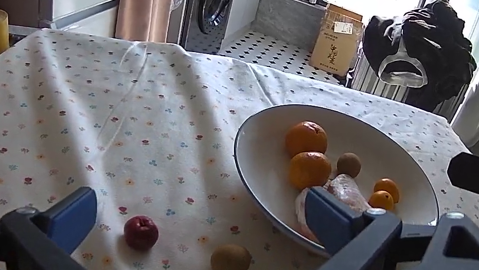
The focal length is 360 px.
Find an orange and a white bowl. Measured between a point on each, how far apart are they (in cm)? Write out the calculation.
Orange: at (310, 168), depth ~ 29.9 cm
White bowl: at (258, 150), depth ~ 32.8 cm
Difference in the image plane ~ 4.2 cm
Depth difference = 32.8 - 29.9 = 2.9 cm
Straight-line distance = sqrt(difference in the image plane**2 + depth difference**2) = sqrt(4.2**2 + 2.9**2) = 5.1 cm
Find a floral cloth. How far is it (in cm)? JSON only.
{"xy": [139, 122], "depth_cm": 36.4}
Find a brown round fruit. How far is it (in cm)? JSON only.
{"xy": [347, 163], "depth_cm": 33.3}
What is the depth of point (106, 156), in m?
0.311
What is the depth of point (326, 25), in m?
2.324
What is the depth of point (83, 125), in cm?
33.0
